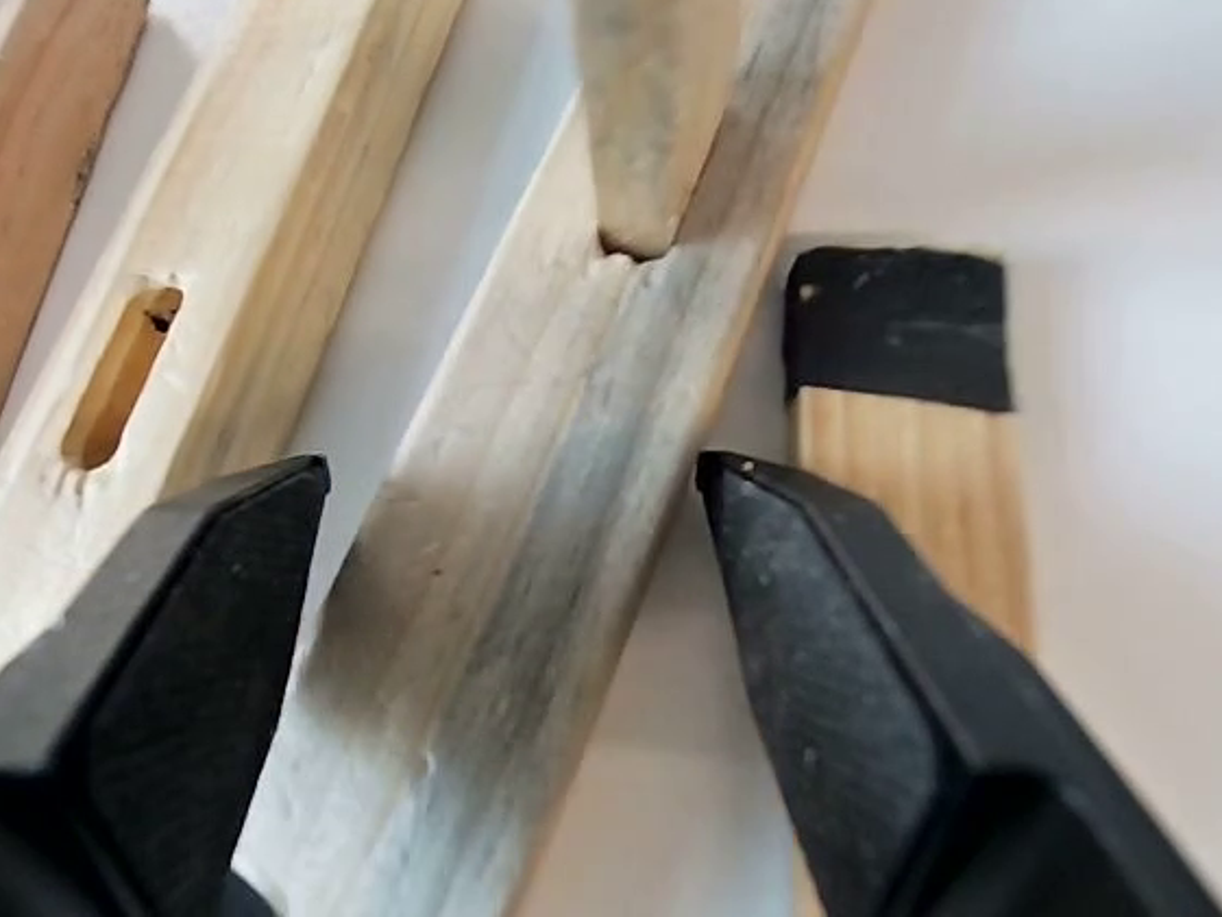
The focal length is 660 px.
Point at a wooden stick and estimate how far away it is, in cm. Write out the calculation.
Location: (179, 373)
Endpoints: (72, 320), (288, 433)
Apparent size = √((288 − 72)² + (433 − 320)²) = 244 px
Actual size ≈ 4.1 cm
Depth = focal length × actual size / apparent size = 660 × 4.1 / 244 = 11.1 cm
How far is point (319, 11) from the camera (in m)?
0.125
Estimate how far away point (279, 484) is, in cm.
8.3
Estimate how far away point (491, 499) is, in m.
0.093
